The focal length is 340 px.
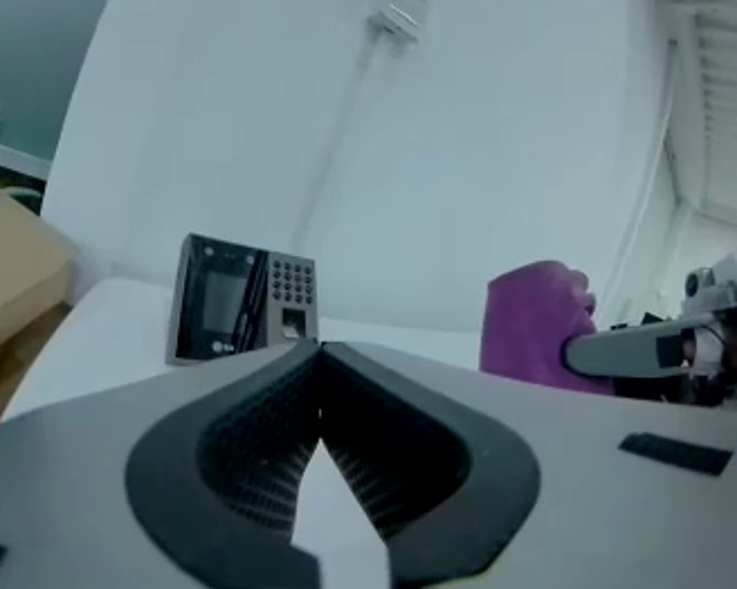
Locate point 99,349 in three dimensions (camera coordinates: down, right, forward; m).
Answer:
(0.067, -0.243, 0.269)

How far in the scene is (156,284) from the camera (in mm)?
408

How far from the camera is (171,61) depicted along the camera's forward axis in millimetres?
277

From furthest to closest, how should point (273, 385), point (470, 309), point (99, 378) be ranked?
point (470, 309)
point (99, 378)
point (273, 385)

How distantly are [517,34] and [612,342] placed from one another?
2.301 ft

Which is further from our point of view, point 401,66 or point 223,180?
point 401,66

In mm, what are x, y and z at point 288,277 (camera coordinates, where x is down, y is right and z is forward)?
(-17, -90, 385)

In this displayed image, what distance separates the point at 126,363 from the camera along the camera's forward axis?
27.6 centimetres

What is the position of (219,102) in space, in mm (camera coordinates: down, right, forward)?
(-230, -184, 342)

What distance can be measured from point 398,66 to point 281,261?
0.37 meters

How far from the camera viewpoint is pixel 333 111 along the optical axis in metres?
0.44

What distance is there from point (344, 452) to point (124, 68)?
0.40 meters

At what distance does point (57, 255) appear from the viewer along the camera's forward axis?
9.69 inches

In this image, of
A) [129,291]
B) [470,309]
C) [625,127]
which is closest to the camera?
[129,291]

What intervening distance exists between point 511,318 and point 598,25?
1.17 meters

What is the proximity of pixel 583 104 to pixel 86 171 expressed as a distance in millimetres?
1204

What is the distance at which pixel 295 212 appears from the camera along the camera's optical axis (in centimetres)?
48.6

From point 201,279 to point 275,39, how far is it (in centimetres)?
31.8

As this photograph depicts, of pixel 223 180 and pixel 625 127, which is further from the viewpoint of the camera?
pixel 625 127

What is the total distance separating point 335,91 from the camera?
42.5cm

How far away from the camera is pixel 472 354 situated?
68.8 centimetres

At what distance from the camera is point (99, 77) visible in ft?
0.78
